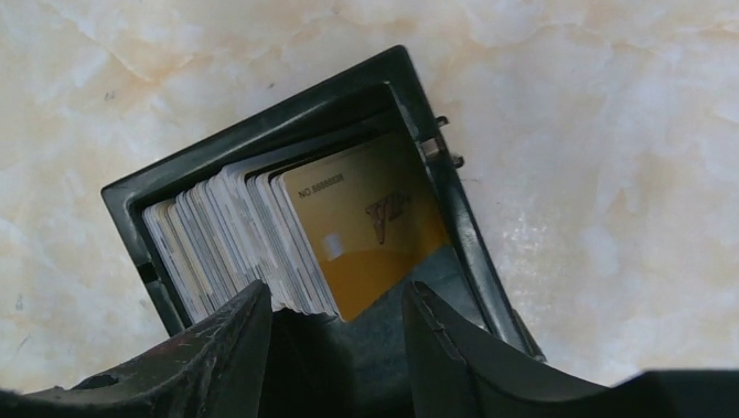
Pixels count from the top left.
Prompt: What is the distance between the camera and point <420, 197>?
Response: Estimated at 220 millimeters.

Prompt: What is the distance between the camera and point <59, 200>?
Response: Estimated at 254 millimeters.

Prompt: What is the distance between the camera and point <646, 52>?
Response: Estimated at 218 millimeters.

Prompt: What is the distance between the camera and point <536, 205>?
Response: Estimated at 232 millimeters.

Prompt: What is the distance between the camera and point <678, 118>?
Response: Estimated at 221 millimeters.

Prompt: What is the distance between the camera and point <555, 250>?
Response: Estimated at 234 millimeters.

Prompt: How far is point <646, 52> located from point <555, 250>?
Response: 98 millimeters

